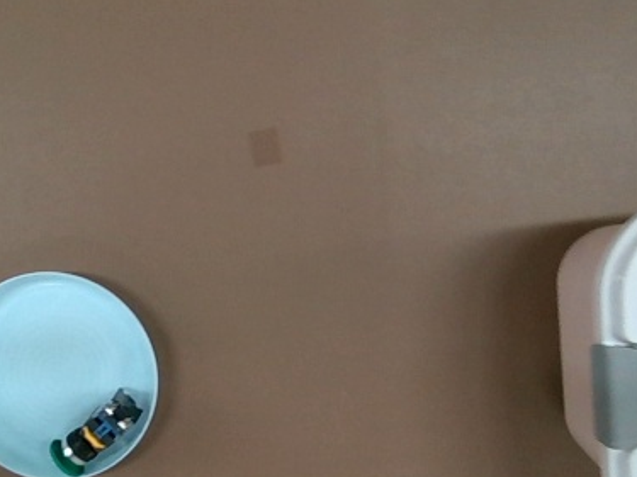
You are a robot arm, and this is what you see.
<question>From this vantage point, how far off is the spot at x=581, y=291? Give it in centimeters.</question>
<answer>46.7</answer>
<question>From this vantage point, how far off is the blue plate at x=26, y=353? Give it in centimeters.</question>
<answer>54.7</answer>
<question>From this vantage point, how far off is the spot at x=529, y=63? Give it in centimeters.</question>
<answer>56.4</answer>
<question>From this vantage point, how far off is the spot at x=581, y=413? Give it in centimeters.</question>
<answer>49.0</answer>
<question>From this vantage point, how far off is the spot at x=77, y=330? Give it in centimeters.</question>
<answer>54.9</answer>
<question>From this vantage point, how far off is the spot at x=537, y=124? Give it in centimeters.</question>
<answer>56.5</answer>
